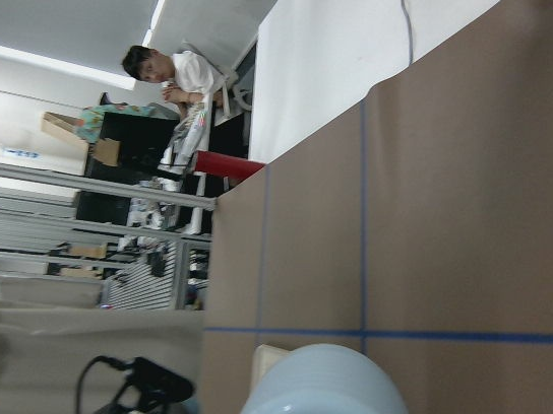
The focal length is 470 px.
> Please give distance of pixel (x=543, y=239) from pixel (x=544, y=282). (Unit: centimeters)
It comes to 4.4 cm.
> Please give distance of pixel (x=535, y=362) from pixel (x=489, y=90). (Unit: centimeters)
It comes to 31.7 cm.
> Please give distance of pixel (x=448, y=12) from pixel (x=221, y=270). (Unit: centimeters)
It comes to 90.4 cm.
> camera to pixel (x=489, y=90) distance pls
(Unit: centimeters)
Estimated at 57.4 cm.
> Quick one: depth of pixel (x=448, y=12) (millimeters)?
Pixel (x=448, y=12) sits about 814 mm away.
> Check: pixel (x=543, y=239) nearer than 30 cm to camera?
No.
